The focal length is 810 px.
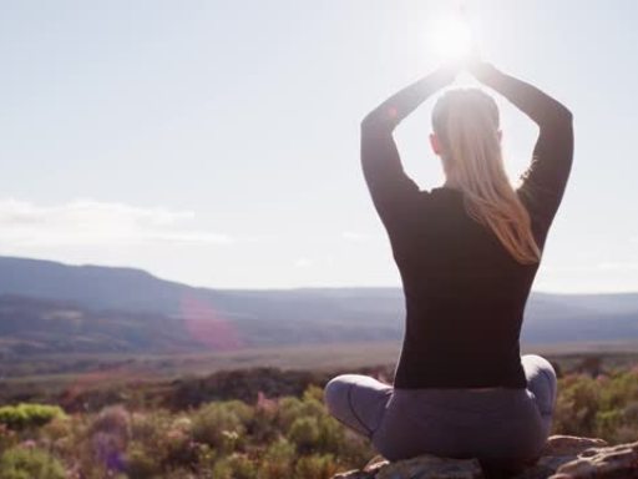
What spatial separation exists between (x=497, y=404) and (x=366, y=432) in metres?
0.67

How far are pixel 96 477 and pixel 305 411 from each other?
147 inches

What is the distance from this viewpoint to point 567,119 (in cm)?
345

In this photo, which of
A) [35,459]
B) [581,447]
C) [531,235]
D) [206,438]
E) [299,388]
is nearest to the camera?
[531,235]

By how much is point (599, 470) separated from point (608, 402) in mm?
8623

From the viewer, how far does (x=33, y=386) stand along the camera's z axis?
64707 mm

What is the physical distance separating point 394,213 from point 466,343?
0.58 metres

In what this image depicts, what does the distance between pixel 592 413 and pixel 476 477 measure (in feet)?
26.7

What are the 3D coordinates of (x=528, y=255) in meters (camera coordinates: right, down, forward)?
(0.81, 0.06, 3.16)

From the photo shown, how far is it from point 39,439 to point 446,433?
33.3 ft

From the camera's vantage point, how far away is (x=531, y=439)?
330 cm

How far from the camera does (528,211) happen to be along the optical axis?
3.28m

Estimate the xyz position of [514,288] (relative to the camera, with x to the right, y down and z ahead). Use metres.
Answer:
(0.77, 0.19, 3.21)

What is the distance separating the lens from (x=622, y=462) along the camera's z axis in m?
3.03

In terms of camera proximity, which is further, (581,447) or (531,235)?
(581,447)

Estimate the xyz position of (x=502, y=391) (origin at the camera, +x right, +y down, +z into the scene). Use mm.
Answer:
(723, 596, 3203)

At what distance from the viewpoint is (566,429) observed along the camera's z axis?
32.5 ft

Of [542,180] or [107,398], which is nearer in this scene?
[542,180]

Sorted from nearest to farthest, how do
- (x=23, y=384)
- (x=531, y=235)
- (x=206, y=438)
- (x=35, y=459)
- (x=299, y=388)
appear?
(x=531, y=235) < (x=35, y=459) < (x=206, y=438) < (x=299, y=388) < (x=23, y=384)

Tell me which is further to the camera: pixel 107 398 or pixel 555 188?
pixel 107 398

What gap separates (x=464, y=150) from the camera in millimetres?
3157

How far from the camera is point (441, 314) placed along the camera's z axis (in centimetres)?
317

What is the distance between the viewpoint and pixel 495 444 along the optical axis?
3243 millimetres
